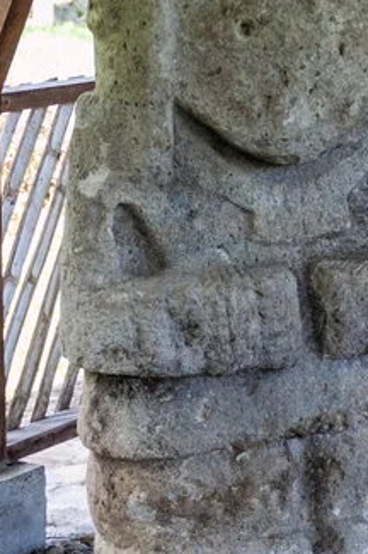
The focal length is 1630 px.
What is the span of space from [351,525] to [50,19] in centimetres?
1199

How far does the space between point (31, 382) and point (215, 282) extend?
2.16 meters

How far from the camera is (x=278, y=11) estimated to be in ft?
12.1

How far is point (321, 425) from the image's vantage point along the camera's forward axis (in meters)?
3.92

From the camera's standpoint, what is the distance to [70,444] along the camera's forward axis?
6.70 meters

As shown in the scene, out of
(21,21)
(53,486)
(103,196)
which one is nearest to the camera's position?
(103,196)

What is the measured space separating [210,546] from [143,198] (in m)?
0.83

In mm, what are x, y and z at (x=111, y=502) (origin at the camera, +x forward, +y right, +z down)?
(3839, -169, 526)

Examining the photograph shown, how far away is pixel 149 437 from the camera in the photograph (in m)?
3.72

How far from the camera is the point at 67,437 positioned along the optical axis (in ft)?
18.9

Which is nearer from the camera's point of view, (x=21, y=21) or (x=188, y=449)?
(x=188, y=449)

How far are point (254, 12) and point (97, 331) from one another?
2.63ft

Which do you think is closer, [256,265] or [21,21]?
[256,265]

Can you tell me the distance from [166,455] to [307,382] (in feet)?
1.32

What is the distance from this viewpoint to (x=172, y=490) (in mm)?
3773

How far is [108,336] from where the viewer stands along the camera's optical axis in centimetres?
365

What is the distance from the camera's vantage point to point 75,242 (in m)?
3.70

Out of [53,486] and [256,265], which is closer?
[256,265]

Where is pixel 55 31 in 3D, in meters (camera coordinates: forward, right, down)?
(15.08, -1.19, -2.27)

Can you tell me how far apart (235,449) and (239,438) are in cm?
3

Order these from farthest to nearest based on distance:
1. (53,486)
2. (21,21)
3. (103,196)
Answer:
1. (53,486)
2. (21,21)
3. (103,196)

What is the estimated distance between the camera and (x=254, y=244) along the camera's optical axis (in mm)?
3830

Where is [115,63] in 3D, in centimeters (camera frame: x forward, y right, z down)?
(370, -16, -48)
